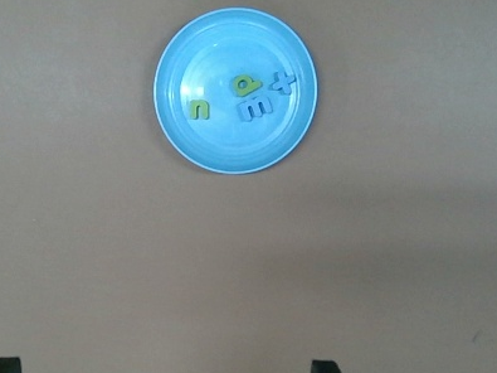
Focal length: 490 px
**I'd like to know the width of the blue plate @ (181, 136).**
20.0 centimeters

